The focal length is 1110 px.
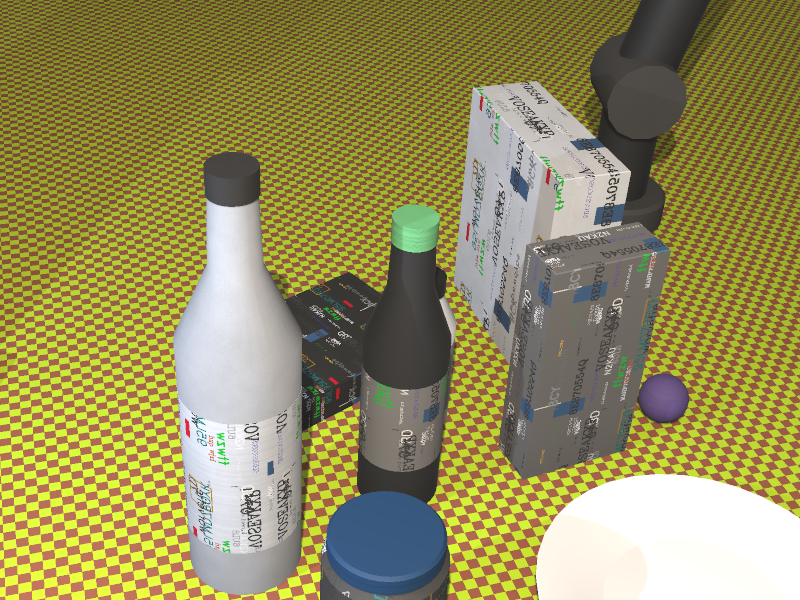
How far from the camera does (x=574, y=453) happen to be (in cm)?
84.8

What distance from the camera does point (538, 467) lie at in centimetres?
84.0

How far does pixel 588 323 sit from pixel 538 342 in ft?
0.12

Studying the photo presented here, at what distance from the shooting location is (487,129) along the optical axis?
3.026 feet

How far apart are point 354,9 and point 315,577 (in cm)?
106.0

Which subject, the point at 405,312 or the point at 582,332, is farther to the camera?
the point at 582,332

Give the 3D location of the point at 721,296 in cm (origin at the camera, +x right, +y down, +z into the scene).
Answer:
(30.6, -0.3, 105.9)

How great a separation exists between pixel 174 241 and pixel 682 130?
63.8 cm

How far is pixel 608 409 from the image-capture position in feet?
2.74

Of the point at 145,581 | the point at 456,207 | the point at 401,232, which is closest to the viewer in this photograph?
the point at 401,232

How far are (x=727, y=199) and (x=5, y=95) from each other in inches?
33.33

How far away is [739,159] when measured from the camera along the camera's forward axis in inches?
50.96

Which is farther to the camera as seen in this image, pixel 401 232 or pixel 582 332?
pixel 582 332

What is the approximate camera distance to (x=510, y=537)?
2.600 ft

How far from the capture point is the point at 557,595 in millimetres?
730

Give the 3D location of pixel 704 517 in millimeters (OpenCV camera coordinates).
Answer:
(220, 157, 804)

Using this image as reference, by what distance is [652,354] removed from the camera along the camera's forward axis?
0.98 m
